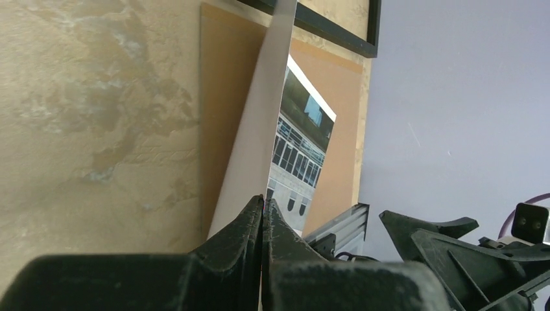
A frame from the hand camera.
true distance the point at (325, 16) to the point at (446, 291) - 0.403 metres
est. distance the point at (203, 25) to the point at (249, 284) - 0.249 metres
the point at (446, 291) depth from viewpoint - 0.245 metres
